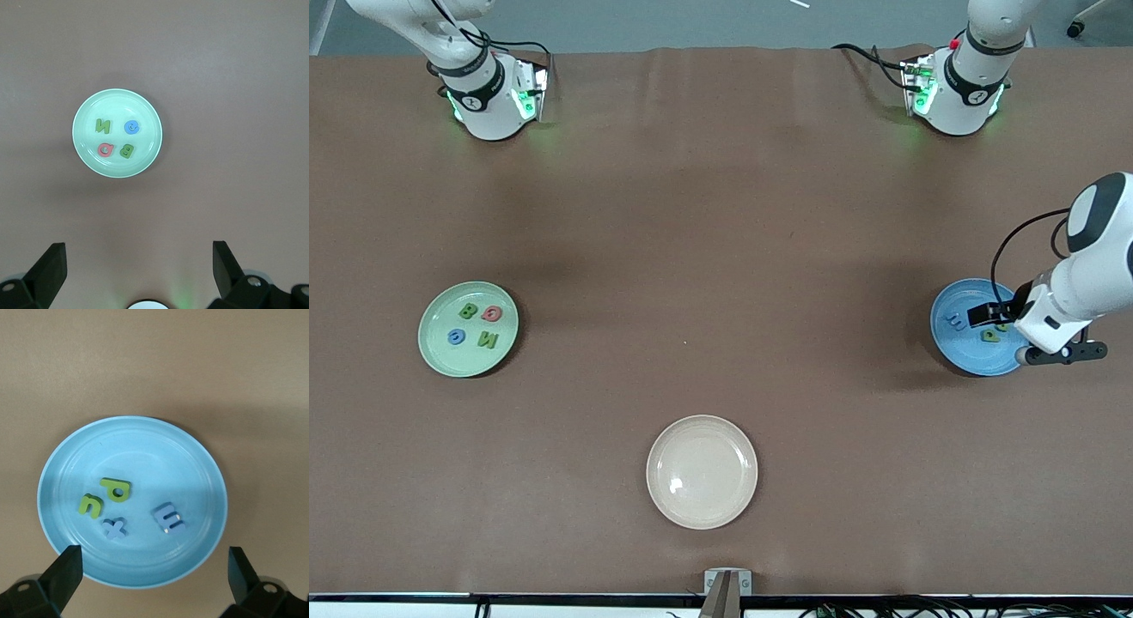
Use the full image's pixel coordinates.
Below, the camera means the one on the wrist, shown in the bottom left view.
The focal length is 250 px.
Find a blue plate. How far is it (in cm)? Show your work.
Location: (156, 447)
Edge pixels: (60, 443), (205, 559)
Apparent size = sqrt((205 - 60)**2 + (559 - 443)**2) = 186 px
Physical size ~ 19.8 cm
Depth = focal length * physical size / apparent size = 250 * 19.8 / 186 = 26.6 cm
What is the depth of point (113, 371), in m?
0.250
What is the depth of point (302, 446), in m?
0.277
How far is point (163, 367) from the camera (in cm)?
25.1
